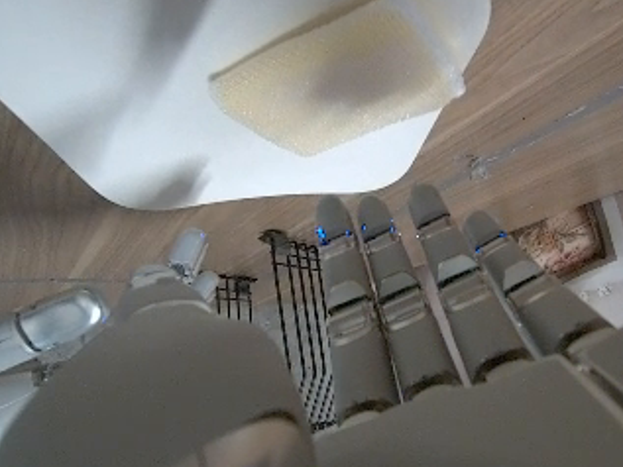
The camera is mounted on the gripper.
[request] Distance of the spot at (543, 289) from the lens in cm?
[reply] ~9.6 cm
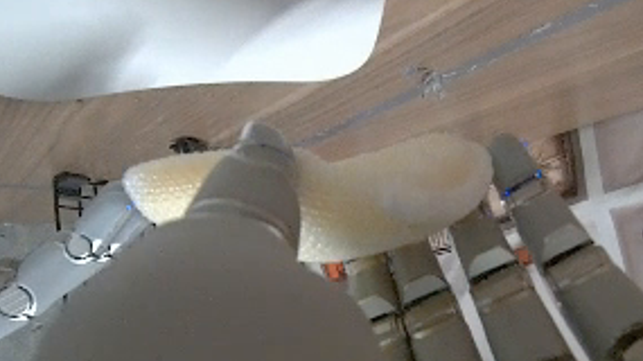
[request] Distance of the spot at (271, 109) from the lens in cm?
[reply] ~42.4 cm
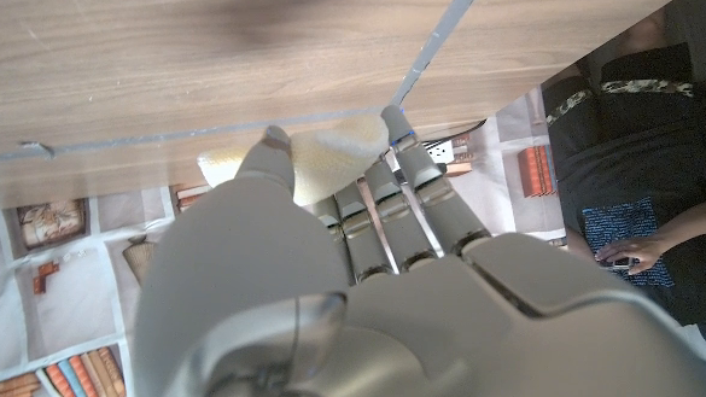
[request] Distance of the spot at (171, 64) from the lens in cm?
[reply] ~21.6 cm
